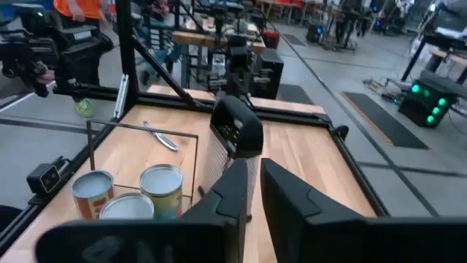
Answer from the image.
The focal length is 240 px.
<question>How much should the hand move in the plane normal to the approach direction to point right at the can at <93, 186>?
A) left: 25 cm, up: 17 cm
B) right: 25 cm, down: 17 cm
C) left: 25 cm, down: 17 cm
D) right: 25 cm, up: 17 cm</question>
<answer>C</answer>
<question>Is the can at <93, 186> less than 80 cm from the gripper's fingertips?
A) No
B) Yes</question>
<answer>B</answer>
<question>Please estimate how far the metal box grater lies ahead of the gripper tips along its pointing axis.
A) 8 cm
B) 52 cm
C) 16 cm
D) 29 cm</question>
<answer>D</answer>
